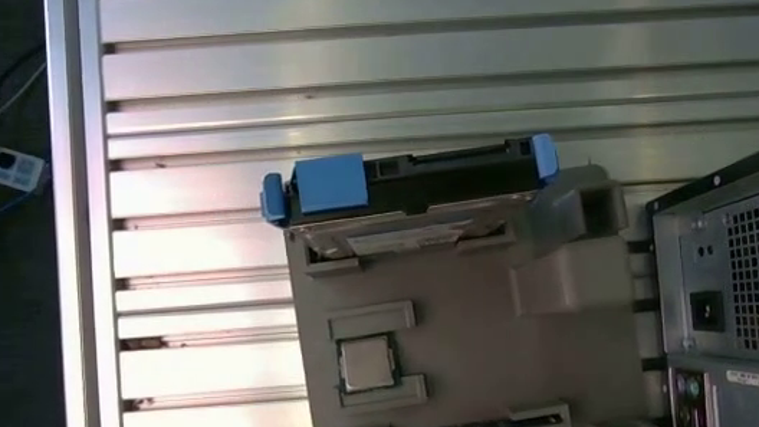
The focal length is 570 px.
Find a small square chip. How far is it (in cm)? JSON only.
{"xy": [367, 365], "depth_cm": 35.8}
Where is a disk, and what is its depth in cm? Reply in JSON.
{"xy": [429, 174], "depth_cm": 22.5}
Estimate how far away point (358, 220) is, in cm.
22.9
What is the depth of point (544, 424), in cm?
34.8
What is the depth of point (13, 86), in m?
1.215
